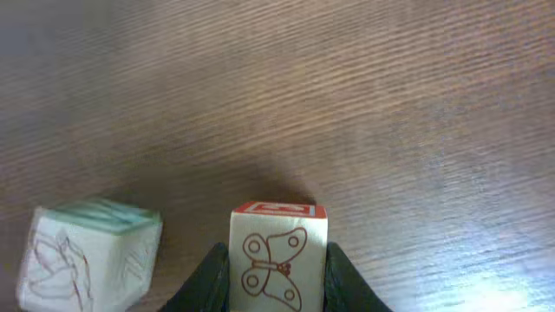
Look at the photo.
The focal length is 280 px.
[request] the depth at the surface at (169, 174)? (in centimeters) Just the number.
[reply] 12.7
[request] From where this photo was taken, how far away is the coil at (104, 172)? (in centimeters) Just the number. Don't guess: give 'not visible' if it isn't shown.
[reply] not visible
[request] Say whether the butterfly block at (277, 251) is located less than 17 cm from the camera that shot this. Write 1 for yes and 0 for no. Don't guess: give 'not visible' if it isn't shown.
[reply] 1
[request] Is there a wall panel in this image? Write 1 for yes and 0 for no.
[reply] 0
